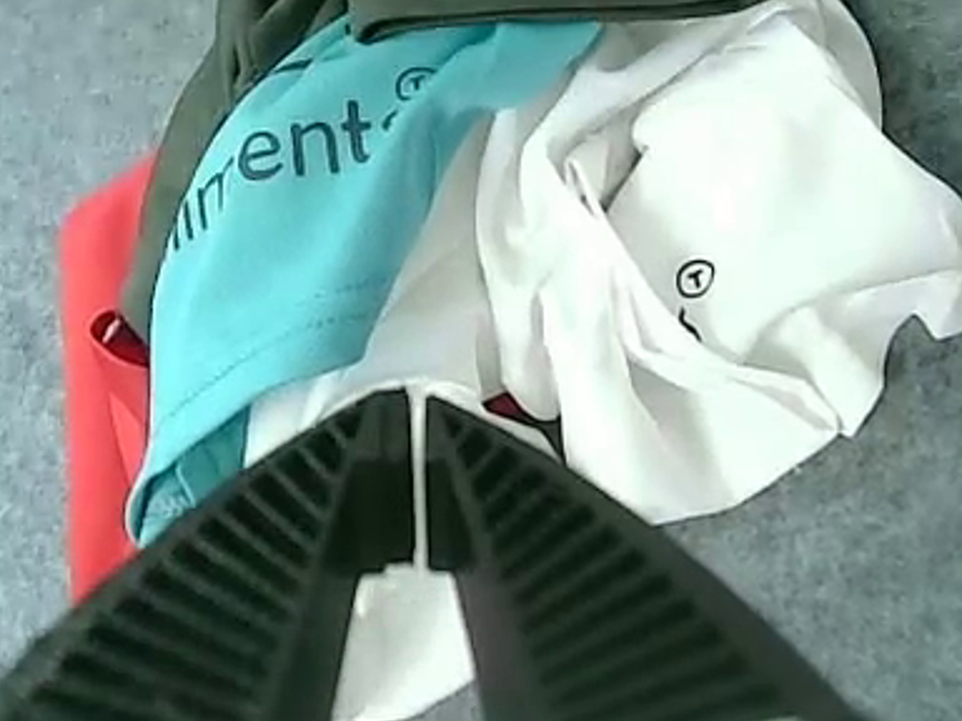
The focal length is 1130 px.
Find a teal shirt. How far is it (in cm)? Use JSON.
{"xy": [316, 178], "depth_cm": 27.0}
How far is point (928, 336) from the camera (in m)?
0.298
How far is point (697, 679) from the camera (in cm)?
8.6
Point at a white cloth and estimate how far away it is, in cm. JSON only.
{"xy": [680, 251], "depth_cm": 30.3}
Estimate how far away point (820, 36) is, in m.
0.307
